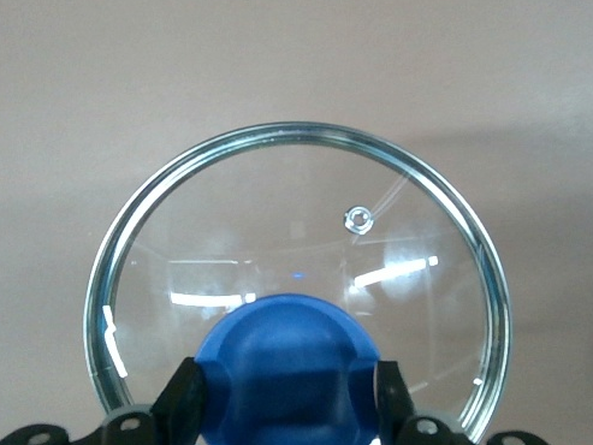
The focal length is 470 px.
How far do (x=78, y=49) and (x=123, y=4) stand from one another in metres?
0.059

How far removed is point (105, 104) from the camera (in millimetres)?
441

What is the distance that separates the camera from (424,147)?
15.93 inches

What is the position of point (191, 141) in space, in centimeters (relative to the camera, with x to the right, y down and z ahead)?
(-9.6, -7.5, 43.4)

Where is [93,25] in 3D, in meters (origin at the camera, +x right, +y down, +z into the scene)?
(-0.185, -0.180, 0.433)

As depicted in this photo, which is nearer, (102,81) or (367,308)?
(367,308)

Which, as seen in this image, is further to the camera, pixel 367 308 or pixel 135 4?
pixel 135 4

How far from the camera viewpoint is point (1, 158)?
18.18 inches

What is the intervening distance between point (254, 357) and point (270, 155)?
0.746 feet

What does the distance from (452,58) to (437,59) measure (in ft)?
0.043

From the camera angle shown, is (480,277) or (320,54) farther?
(320,54)

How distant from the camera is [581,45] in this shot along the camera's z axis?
37.5 cm

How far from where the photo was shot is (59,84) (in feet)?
1.458

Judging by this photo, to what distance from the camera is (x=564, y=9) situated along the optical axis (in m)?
0.374

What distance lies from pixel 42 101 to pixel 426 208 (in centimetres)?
37.1

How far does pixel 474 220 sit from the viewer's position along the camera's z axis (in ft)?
0.618

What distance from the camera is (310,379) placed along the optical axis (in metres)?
0.145

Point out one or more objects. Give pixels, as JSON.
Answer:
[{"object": "lid", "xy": [292, 290]}]
